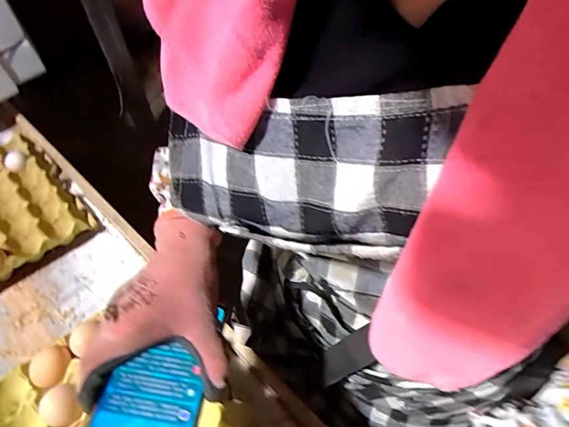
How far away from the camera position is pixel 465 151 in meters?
0.151

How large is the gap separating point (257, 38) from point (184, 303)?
0.608ft

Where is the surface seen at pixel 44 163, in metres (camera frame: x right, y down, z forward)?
(-0.457, -0.095, 0.751)

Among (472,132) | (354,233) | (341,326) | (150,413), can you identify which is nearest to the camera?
(472,132)

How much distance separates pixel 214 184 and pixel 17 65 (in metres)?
0.835

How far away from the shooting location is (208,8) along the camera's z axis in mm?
205

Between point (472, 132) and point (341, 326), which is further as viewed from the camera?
point (341, 326)

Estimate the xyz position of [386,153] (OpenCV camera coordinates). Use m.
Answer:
(0.046, -0.027, 0.183)

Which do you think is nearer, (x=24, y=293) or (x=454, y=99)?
(x=454, y=99)

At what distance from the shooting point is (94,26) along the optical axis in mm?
1690

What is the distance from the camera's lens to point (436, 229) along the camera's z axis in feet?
0.551

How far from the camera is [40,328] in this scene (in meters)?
0.544

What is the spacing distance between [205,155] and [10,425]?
372 mm

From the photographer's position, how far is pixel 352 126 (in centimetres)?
19.2

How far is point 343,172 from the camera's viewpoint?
0.201m

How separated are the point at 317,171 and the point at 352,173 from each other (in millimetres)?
20

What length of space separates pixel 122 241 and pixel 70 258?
0.083m

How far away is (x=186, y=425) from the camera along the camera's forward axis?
271 mm

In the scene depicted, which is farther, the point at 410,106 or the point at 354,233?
the point at 354,233

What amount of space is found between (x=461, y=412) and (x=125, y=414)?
0.359 meters

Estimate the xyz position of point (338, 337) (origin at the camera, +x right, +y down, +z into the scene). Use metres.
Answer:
(0.054, 0.124, 0.390)

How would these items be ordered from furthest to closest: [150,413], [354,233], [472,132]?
[150,413], [354,233], [472,132]

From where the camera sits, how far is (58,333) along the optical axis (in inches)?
21.20
